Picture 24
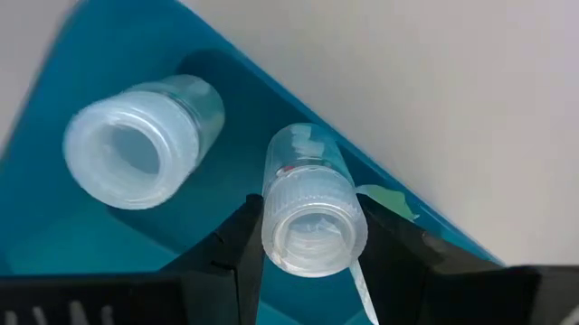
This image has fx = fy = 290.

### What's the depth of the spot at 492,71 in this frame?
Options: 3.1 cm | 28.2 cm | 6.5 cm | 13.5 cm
13.5 cm

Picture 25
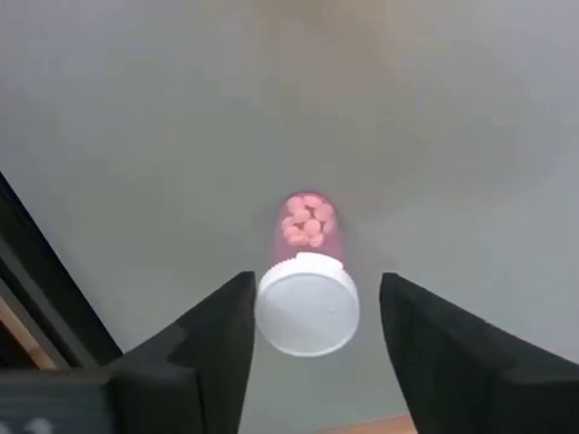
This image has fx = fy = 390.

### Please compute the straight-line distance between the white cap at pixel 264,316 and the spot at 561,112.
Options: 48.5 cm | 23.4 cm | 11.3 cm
11.3 cm

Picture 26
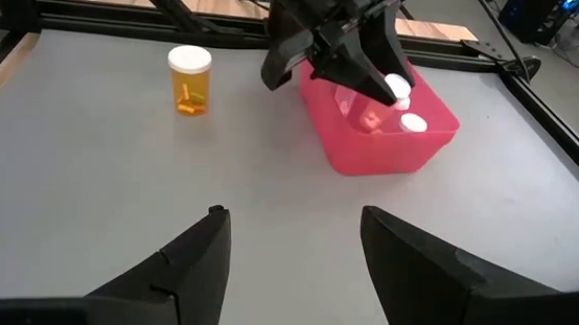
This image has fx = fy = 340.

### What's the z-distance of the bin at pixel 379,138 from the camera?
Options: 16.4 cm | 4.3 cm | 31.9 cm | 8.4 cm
31.9 cm

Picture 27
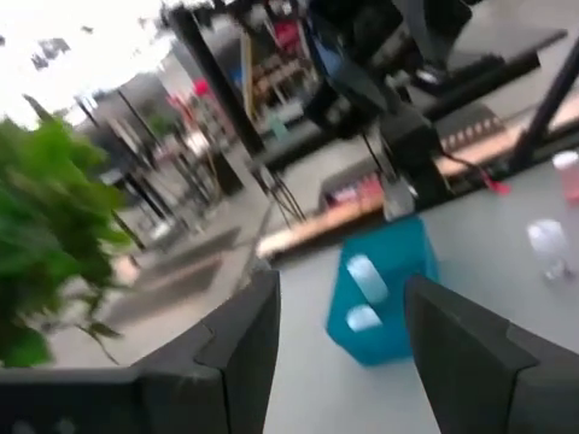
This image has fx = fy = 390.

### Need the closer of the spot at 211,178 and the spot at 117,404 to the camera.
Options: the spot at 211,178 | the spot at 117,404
the spot at 117,404

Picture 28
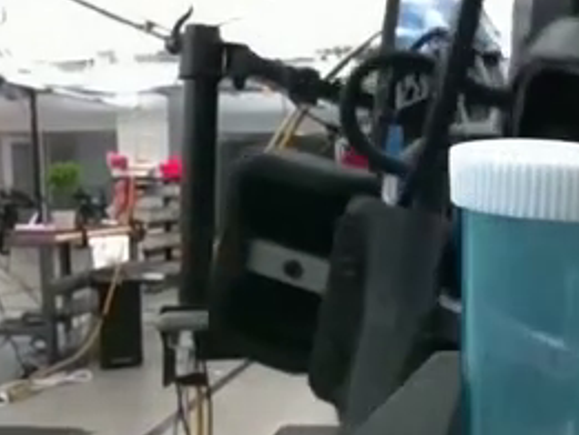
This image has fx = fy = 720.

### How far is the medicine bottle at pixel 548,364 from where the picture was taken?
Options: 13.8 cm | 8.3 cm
8.3 cm

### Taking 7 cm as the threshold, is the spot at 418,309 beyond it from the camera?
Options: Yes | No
Yes

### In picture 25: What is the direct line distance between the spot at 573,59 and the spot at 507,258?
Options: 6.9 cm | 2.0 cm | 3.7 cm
6.9 cm

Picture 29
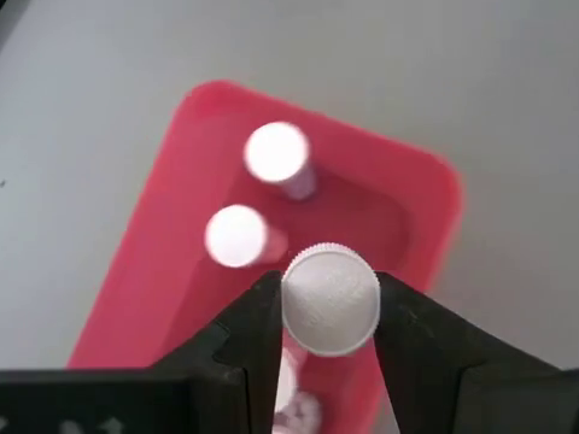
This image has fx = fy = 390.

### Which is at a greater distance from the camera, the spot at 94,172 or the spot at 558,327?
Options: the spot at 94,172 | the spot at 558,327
the spot at 94,172

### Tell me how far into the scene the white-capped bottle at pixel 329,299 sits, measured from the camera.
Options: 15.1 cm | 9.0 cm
9.0 cm

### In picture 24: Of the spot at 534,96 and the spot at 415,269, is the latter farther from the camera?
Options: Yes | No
No

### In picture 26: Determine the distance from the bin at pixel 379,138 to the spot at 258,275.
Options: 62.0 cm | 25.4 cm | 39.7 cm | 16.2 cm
16.2 cm

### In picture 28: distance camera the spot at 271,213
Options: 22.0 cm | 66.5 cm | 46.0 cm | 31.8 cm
22.0 cm

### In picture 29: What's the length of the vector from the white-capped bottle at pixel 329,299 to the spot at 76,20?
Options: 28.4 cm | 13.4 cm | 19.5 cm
28.4 cm

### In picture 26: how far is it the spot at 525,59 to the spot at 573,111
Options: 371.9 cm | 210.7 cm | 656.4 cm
210.7 cm

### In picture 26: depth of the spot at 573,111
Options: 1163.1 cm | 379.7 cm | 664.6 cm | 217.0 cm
217.0 cm

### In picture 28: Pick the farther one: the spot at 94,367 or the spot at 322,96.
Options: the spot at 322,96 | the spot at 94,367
the spot at 94,367

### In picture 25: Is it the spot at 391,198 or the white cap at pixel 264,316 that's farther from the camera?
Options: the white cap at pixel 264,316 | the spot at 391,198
the spot at 391,198

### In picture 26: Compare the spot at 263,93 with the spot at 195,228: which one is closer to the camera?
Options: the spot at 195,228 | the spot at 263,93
the spot at 195,228

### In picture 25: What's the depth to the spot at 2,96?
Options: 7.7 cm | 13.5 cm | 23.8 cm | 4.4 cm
13.5 cm

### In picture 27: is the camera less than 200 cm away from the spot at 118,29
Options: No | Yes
No

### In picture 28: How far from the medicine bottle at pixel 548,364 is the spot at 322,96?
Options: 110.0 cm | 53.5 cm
110.0 cm

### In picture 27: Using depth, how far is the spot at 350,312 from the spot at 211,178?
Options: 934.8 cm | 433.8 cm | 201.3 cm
433.8 cm

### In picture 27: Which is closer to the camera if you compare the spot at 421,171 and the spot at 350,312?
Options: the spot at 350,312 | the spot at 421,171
the spot at 350,312

